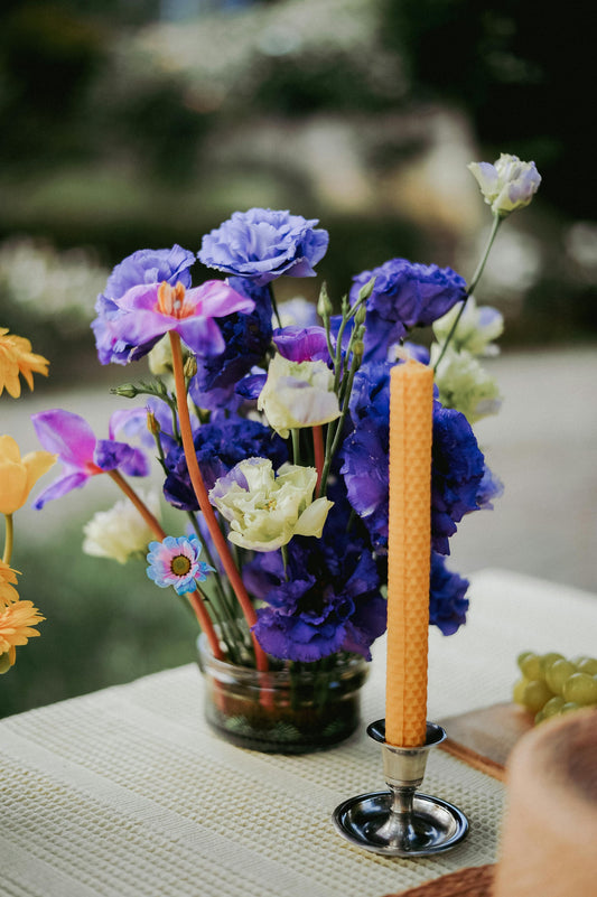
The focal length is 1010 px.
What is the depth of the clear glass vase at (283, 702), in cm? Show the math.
Endpoints: (198, 652), (368, 675)
Physical size ≈ 11.2 cm
Size in the image = √((368 - 198)² + (675 - 652)²) = 172 px
Depth = focal length · physical size / size in the image = 1010 · 11.2 / 172 = 65.8 cm
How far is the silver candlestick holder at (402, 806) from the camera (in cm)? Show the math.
Endpoints: (383, 719), (383, 855)
Physical size ≈ 7.4 cm
Size in the image = 855 - 719 = 136 px
Depth = focal length · physical size / size in the image = 1010 · 7.4 / 136 = 55.0 cm
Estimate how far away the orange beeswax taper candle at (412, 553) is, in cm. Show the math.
Endpoints: (412, 361), (405, 748)
Physical size ≈ 19.5 cm
Size in the image = √((412 - 405)² + (748 - 361)²) = 387 px
Depth = focal length · physical size / size in the image = 1010 · 19.5 / 387 = 50.9 cm
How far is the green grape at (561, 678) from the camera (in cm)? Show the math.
Endpoints: (570, 660), (550, 690)
Physical size ≈ 2.4 cm
Size in the image = √((570 - 550)² + (690 - 660)²) = 36 px
Depth = focal length · physical size / size in the image = 1010 · 2.4 / 36 = 67.3 cm
